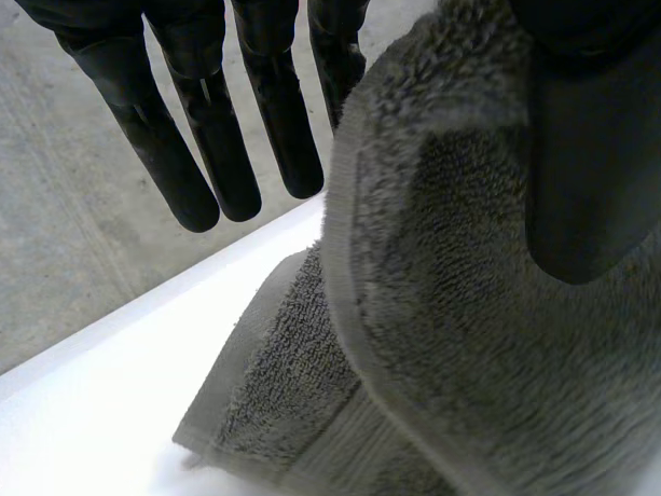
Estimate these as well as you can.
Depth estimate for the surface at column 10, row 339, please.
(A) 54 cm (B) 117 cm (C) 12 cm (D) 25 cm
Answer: (A)
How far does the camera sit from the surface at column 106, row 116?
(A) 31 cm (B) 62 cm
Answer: (B)
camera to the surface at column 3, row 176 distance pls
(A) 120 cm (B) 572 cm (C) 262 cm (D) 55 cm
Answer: (D)
